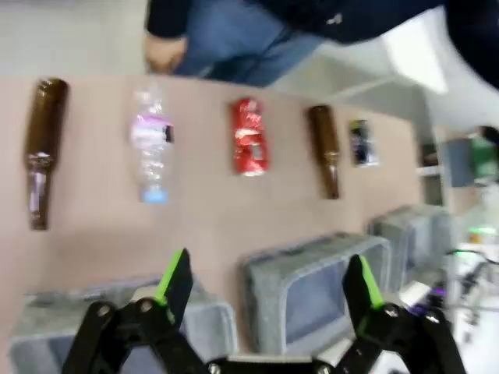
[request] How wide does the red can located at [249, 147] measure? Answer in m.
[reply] The width of the red can located at [249, 147] is 0.049 m.
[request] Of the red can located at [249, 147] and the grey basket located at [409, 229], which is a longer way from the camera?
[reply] From the camera's viewpoint, the farther of the red can located at [249, 147] and the grey basket located at [409, 229] is the grey basket.
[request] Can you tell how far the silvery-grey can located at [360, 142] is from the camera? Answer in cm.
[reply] In camera coordinates, the silvery-grey can located at [360, 142] has a depth of 62.4 cm.
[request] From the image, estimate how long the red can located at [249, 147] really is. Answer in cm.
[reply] The object referred to as the red can located at [249, 147] is roughly 12.9 cm long.
